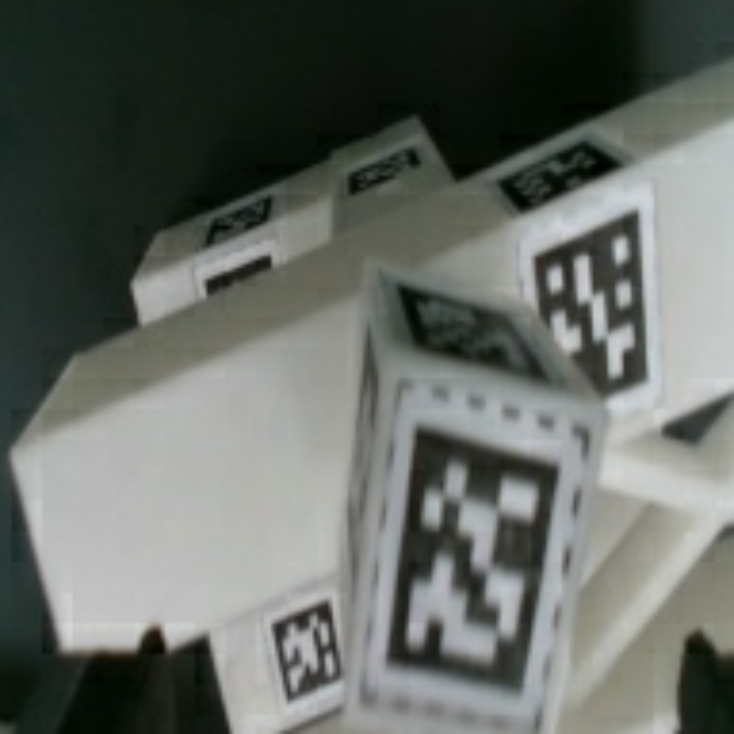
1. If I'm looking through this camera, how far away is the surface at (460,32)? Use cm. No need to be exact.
About 20 centimetres.
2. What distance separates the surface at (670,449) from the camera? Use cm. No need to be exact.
About 13 centimetres.
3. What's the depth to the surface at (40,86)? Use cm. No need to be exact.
About 19 centimetres.
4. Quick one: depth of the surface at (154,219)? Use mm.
About 202 millimetres.
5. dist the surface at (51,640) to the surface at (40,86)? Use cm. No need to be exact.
About 11 centimetres.
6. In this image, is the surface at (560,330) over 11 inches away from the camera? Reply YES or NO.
NO.
